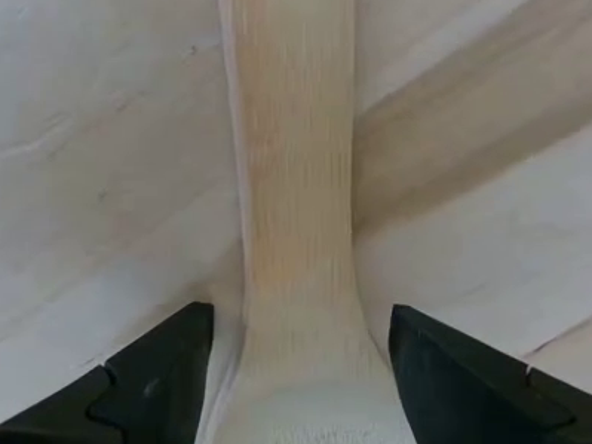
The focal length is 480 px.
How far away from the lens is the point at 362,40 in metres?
0.094

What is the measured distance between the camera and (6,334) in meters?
0.103

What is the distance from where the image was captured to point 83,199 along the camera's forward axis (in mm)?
95

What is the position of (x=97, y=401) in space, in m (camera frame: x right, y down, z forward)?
(-0.026, 0.023, 0.059)

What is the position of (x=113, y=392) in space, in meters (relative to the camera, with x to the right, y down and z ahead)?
(-0.025, 0.023, 0.062)

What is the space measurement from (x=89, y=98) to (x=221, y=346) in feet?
0.199

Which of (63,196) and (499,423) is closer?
(499,423)

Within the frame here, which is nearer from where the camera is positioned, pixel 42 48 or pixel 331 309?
pixel 42 48

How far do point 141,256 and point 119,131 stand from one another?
27mm

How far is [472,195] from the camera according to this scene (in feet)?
0.355

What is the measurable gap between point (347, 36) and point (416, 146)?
1.04 inches

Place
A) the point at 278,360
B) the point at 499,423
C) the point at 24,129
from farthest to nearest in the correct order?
the point at 278,360, the point at 24,129, the point at 499,423

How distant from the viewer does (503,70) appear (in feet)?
0.327

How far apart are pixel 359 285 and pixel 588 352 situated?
65 mm

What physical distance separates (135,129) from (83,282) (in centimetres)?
3.6

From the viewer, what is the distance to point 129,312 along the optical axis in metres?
0.105

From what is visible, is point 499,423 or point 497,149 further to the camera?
point 497,149

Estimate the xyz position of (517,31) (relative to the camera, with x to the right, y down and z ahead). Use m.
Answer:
(0.042, -0.036, 0.097)

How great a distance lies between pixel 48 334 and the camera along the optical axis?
0.105 meters

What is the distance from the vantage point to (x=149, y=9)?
8.6 cm

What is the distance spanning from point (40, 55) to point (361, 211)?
0.070m

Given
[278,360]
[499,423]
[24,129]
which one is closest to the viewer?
[499,423]

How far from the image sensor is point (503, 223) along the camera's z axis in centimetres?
11.1
